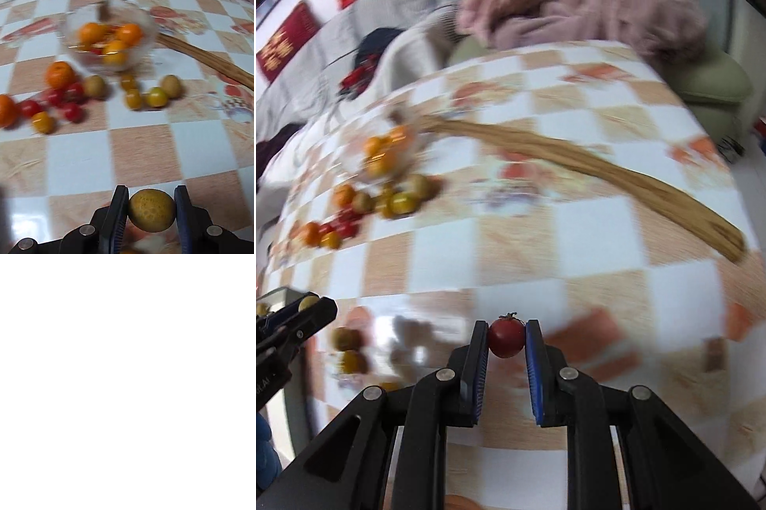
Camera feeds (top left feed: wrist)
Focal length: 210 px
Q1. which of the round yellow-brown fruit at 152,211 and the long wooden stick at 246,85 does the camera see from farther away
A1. the long wooden stick

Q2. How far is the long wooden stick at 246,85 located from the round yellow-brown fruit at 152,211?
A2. 24.4 centimeters

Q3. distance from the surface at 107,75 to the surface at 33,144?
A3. 12.2 centimeters

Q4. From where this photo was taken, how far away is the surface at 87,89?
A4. 21.8 centimeters

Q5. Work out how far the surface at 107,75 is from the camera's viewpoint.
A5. 25.1 centimeters

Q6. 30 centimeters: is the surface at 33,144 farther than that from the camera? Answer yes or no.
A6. no

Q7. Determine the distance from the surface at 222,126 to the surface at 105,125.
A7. 13.4 centimeters

